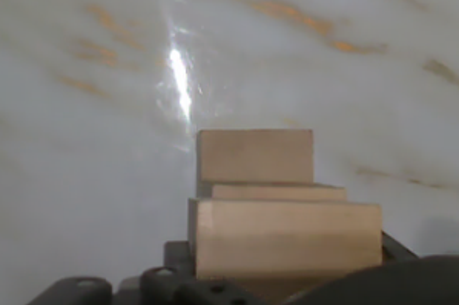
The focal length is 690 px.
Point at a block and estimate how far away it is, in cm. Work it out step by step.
Pixel: (246, 155)
Edge pixels: (198, 156), (312, 156)
Apparent size = 312 - 198 = 114 px
Real size ≈ 4.8 cm
Depth = focal length · real size / apparent size = 690 · 4.8 / 114 = 29.1 cm
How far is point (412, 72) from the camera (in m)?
0.345
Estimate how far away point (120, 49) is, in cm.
35.4
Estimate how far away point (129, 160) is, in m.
0.347
